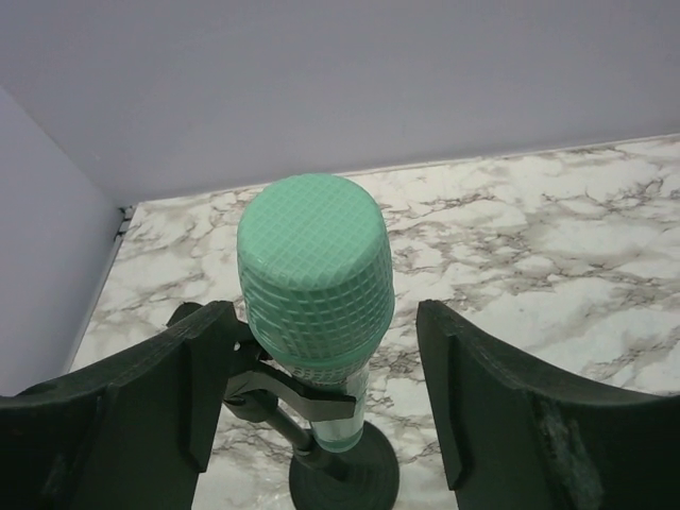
The camera's distance to the green microphone at (316, 278) comes out to 0.091 meters.
Measured from the camera, point (338, 217) is 0.098 meters away.
The vector from point (391, 415) to the green microphone at (316, 278) has a length of 0.387 meters.
Seen from the camera, point (449, 32) lies at a depth of 0.487 meters.
The camera's distance to point (391, 415) comes out to 0.438 meters.
The depth of point (63, 233) exceeds that of point (84, 469) by 0.557 meters.
Comparing point (461, 372) with point (66, 169), the nearer to the camera is point (461, 372).
